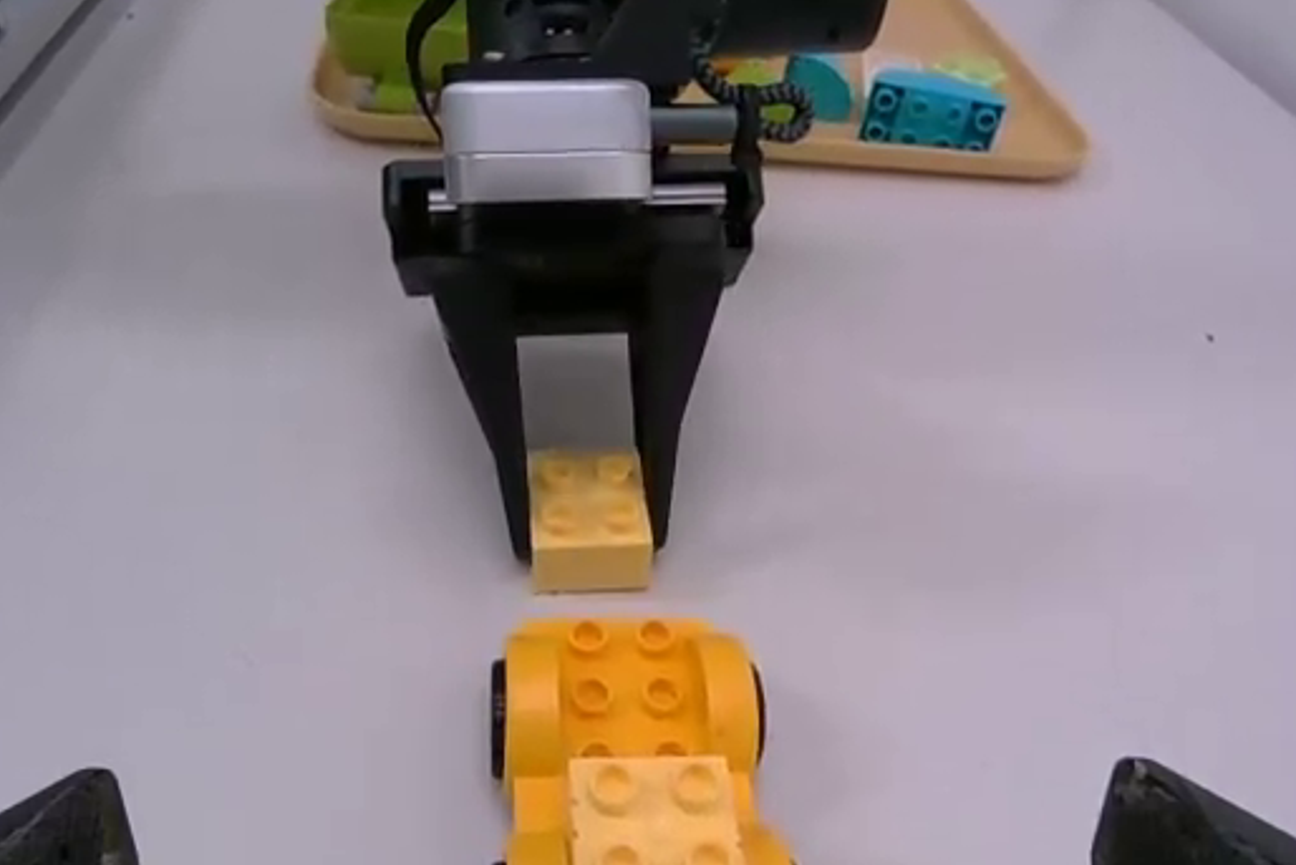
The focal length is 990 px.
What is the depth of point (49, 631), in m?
0.246
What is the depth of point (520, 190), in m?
0.197
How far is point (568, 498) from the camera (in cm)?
26.7
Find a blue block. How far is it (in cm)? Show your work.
Pixel: (914, 107)
Edges: (868, 102), (1001, 119)
Apparent span = sqrt((1001 - 868)^2 + (119 - 102)^2) = 134 px
True span ≈ 6.2 cm
Depth = focal length * true span / apparent span = 990 * 6.2 / 134 = 45.8 cm
